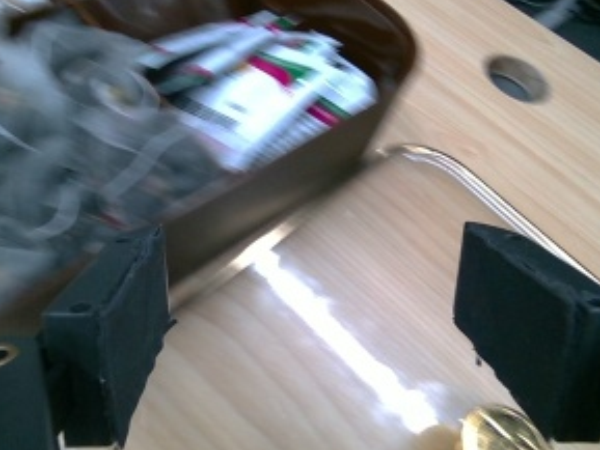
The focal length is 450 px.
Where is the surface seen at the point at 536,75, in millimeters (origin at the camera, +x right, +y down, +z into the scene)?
(175, -111, 342)

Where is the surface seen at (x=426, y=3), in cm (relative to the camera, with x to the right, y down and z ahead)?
(10.0, -17.6, 36.0)

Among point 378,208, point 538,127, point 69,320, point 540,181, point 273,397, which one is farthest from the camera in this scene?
point 538,127

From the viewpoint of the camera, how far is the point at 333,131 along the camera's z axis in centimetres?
18.5

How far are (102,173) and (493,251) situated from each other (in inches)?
5.08

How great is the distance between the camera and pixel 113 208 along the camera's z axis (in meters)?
0.155

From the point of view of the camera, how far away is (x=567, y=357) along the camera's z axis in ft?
0.227

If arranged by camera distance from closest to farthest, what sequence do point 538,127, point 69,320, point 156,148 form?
point 69,320, point 156,148, point 538,127

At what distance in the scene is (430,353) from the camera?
0.208 m

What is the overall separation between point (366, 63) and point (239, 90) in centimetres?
8.3

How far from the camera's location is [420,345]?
20.9cm

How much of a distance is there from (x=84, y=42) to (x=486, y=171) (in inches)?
8.94

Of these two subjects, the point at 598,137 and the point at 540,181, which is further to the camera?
the point at 598,137

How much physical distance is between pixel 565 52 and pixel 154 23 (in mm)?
320

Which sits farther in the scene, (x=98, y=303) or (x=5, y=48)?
(x=5, y=48)

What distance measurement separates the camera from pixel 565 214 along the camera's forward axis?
0.274m

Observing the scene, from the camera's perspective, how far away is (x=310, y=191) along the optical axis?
9.04 inches

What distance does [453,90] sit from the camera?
311mm

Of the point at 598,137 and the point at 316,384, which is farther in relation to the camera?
the point at 598,137

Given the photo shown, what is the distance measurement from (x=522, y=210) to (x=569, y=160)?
2.60 inches

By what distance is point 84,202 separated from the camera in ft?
0.497

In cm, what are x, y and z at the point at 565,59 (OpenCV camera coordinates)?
(20.8, -13.1, 36.3)

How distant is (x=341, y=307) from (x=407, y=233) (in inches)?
2.33
